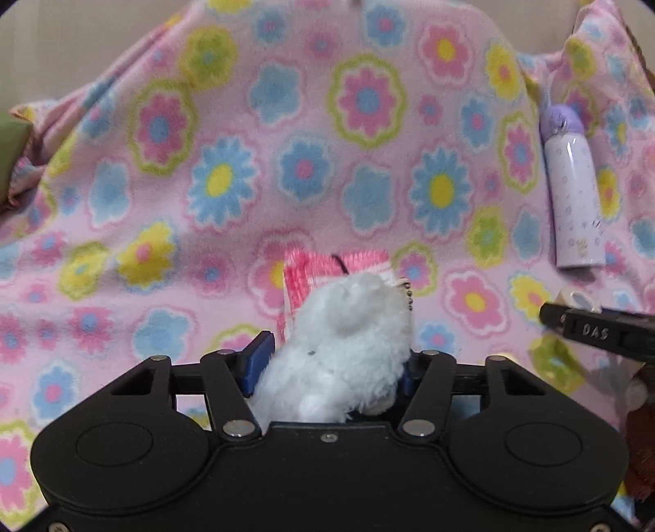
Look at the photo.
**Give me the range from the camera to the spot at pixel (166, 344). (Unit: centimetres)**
approximately 18.6 cm

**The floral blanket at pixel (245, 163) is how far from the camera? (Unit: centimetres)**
approximately 22.6 cm

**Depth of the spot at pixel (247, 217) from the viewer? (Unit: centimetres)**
approximately 22.6 cm

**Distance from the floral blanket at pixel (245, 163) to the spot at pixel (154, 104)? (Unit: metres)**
approximately 0.099 m

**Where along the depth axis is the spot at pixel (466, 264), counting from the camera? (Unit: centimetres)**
approximately 26.2 cm

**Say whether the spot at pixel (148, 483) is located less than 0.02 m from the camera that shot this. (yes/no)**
no

